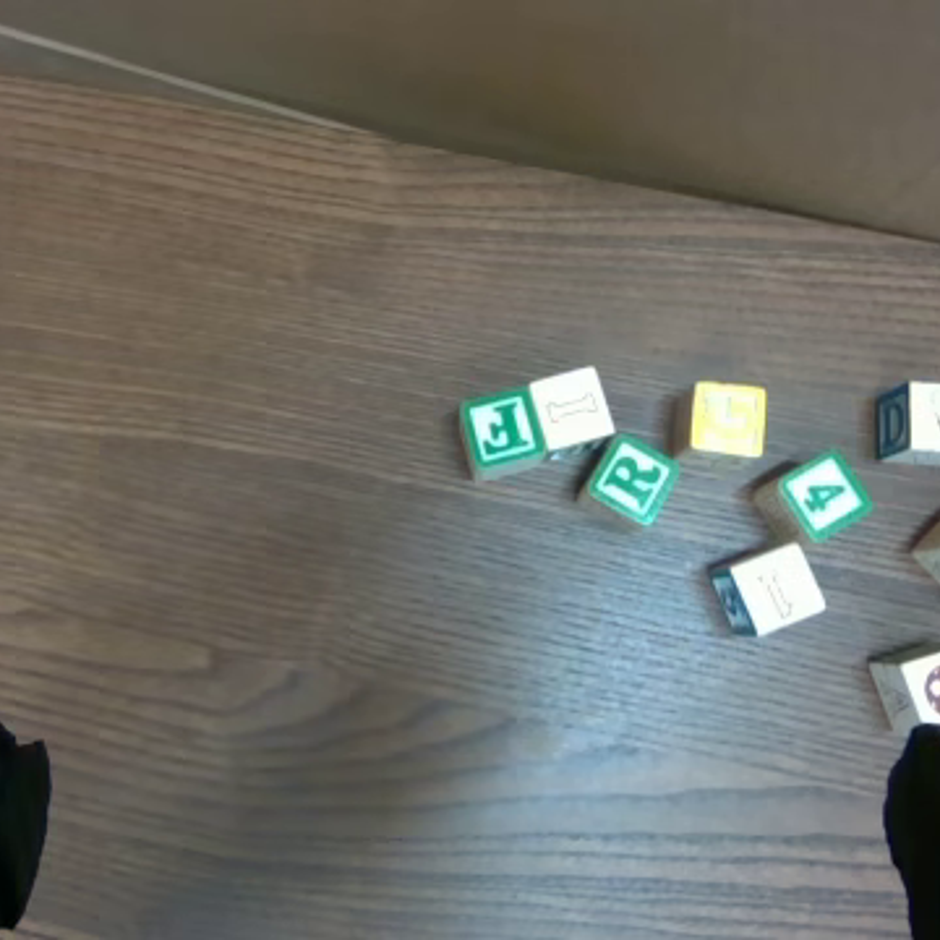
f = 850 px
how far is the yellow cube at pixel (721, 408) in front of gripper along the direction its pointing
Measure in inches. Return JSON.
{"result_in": 10.3}
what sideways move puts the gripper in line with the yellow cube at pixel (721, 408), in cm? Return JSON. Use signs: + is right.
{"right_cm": 12.0}
